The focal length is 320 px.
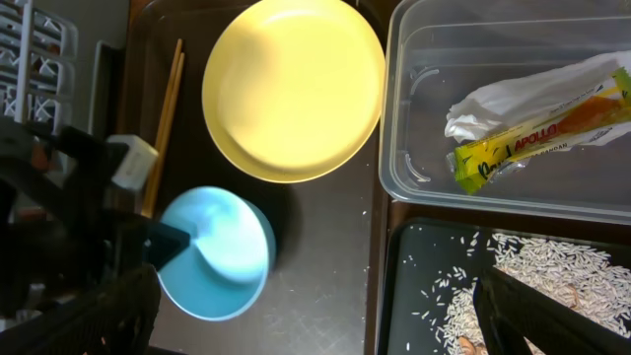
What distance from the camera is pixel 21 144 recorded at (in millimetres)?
174

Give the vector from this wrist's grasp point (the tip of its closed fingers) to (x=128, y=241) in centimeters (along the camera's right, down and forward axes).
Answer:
(-13.5, 1.3, 13.9)

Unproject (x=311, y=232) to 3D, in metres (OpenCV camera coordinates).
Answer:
(-0.002, 0.055, 0.316)

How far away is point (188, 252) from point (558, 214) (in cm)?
34.2

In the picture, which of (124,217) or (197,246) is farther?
(197,246)

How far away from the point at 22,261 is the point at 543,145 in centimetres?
35.7

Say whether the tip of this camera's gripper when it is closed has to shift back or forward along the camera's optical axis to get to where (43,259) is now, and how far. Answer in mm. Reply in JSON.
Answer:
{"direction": "forward", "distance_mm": 108}

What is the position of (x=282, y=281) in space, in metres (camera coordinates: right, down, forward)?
(-0.030, 0.106, 0.321)

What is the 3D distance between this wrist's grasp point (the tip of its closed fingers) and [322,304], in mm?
233

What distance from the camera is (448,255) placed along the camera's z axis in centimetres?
28.3

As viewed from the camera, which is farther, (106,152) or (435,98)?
(435,98)

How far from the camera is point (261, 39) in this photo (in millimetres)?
335

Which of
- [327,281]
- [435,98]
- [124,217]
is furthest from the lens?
[327,281]

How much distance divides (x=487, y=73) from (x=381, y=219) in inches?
6.29

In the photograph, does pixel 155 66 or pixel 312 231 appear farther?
pixel 155 66

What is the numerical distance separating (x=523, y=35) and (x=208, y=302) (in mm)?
381

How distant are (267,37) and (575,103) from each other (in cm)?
27.9

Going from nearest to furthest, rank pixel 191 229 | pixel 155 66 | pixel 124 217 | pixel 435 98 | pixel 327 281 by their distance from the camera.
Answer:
pixel 124 217
pixel 435 98
pixel 327 281
pixel 191 229
pixel 155 66

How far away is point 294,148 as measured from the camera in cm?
32.2

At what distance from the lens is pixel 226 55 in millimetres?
333

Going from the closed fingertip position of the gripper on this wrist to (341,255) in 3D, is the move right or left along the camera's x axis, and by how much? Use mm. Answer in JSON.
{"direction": "right", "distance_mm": 28}

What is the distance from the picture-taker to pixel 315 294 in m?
0.312

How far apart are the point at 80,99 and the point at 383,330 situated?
390 millimetres

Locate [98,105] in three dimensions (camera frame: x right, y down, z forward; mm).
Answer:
(-244, -81, 360)

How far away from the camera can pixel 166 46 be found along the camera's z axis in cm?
36.7

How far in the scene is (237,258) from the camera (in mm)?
332

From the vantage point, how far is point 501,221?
0.902 feet
